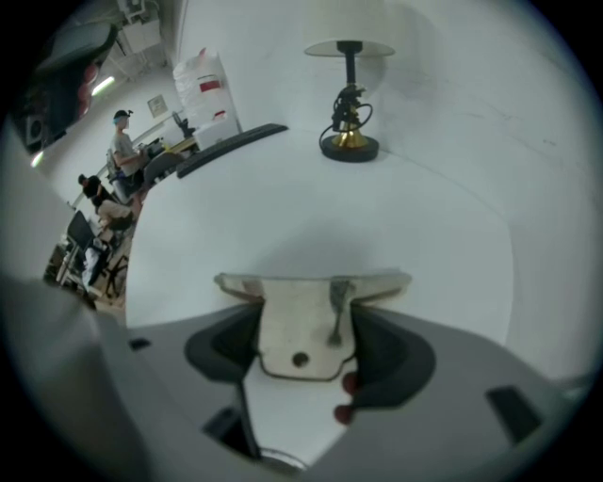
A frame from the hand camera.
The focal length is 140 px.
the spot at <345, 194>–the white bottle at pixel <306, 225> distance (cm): Not in frame.
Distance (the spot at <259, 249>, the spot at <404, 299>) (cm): 16.3
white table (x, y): <311, 217>
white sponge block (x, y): Can't see any white sponge block.
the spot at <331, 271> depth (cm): 13.8
